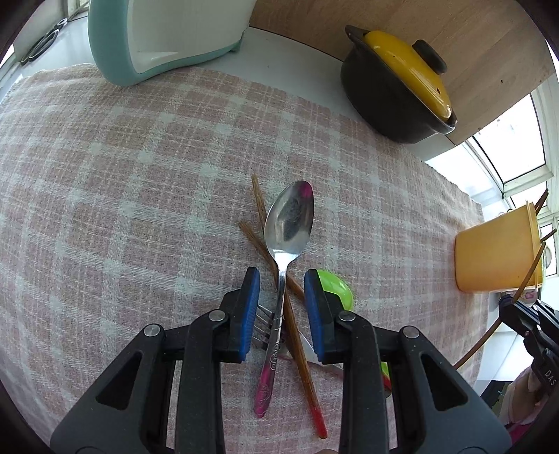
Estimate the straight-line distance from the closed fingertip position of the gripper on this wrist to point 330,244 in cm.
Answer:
5.1

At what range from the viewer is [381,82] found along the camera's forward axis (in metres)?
0.17

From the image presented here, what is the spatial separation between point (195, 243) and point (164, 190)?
4.1 centimetres

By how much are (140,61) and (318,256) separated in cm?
20.5

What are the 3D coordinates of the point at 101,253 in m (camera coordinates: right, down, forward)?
(-0.112, 0.020, 0.100)

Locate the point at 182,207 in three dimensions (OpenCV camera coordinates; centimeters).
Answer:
(-6.2, -0.8, 12.7)

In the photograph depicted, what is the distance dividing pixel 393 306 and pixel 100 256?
23.5cm

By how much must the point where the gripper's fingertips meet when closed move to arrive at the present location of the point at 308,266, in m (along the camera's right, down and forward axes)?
(0.020, -0.003, 0.018)

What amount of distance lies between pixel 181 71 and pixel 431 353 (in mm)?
258

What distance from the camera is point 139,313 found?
10.1 cm

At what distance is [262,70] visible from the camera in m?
0.19

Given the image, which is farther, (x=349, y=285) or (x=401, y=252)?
(x=401, y=252)

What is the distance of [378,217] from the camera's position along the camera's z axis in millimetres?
186

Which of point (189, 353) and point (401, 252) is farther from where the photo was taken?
point (401, 252)

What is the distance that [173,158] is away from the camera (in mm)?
133

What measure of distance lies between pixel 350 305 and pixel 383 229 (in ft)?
0.27

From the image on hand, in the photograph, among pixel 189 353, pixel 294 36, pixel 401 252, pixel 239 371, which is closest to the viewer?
pixel 189 353

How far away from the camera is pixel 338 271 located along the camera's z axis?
156mm

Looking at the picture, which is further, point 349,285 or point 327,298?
point 349,285

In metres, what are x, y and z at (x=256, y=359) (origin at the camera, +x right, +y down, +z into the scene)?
(-0.015, 0.090, 0.119)

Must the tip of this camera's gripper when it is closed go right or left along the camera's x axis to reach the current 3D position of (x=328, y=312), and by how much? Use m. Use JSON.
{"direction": "right", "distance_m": 0.020}

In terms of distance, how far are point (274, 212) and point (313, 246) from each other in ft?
0.14

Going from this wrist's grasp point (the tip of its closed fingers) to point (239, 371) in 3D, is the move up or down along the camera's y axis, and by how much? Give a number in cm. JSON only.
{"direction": "down", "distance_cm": 6.3}

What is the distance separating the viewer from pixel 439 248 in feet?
0.72

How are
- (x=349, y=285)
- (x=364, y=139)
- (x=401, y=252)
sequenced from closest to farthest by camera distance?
1. (x=349, y=285)
2. (x=401, y=252)
3. (x=364, y=139)

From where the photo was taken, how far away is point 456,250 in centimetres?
23.2

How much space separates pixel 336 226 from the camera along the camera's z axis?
0.17 meters
